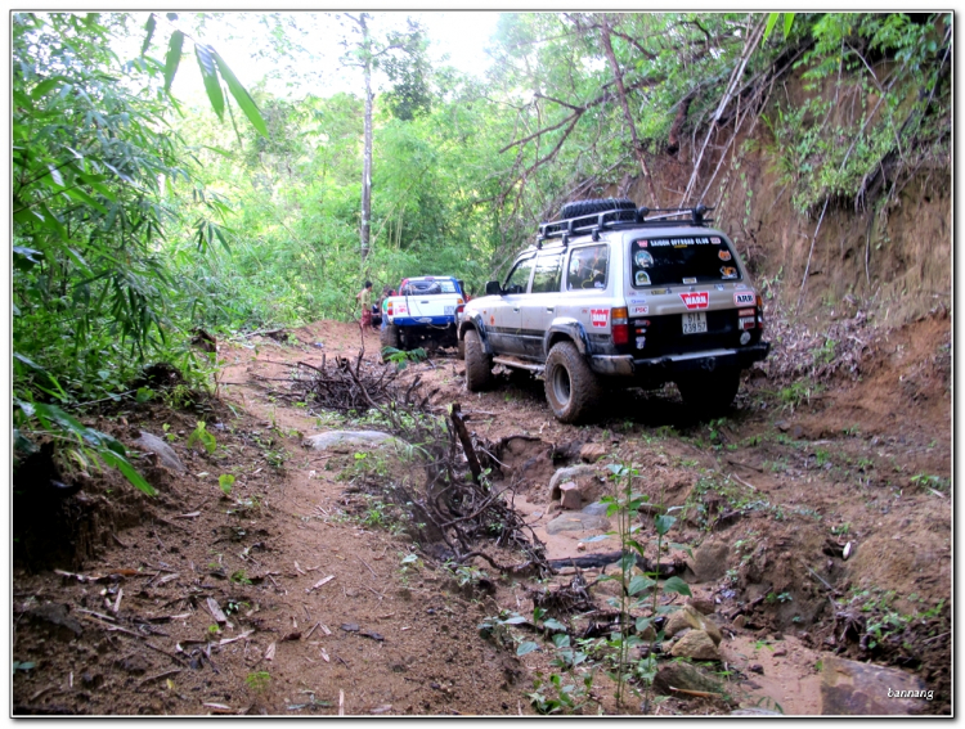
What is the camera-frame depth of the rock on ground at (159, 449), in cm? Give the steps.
Edges: (138, 435), (186, 468)
Real size parallel to the image plane ≈ 32.8 cm
Apparent size = √((186 - 138)² + (468 - 435)²) = 58 px
Focal length ≈ 670 px
Distance = focal length × real size / apparent size = 670 × 32.8 / 58 = 378.9 cm
